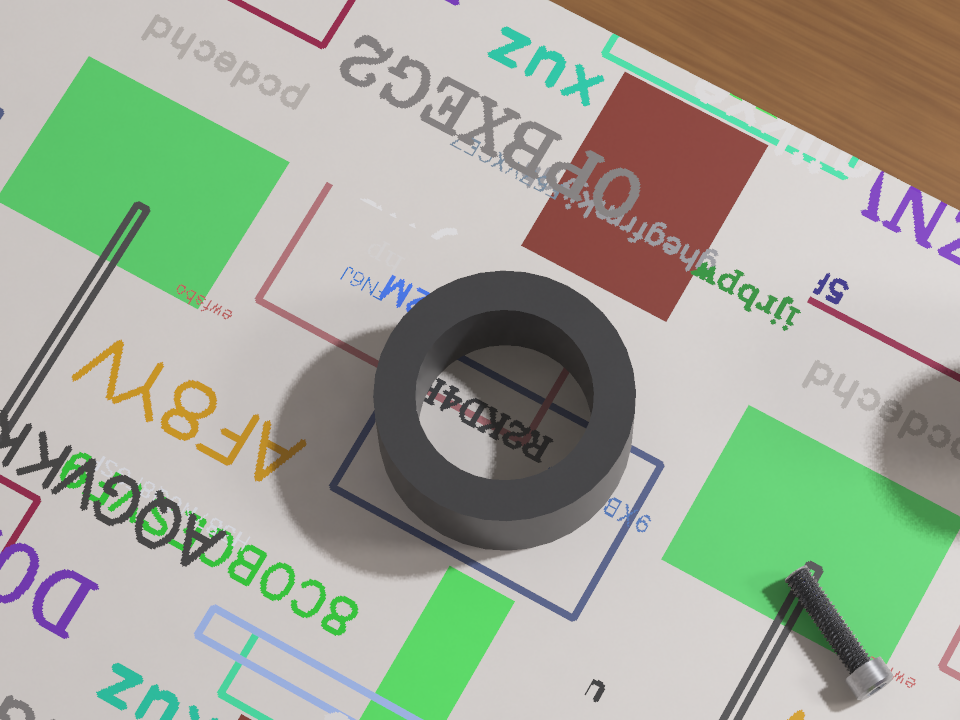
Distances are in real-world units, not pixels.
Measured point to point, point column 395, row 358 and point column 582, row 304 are 0.08 m apart.
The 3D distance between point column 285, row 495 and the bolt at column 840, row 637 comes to 0.25 m.
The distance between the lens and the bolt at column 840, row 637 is 1.44 m.
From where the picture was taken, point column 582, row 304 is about 1.46 m away.
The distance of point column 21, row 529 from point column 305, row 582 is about 0.13 m.
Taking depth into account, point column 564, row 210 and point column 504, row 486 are 0.15 m apart.
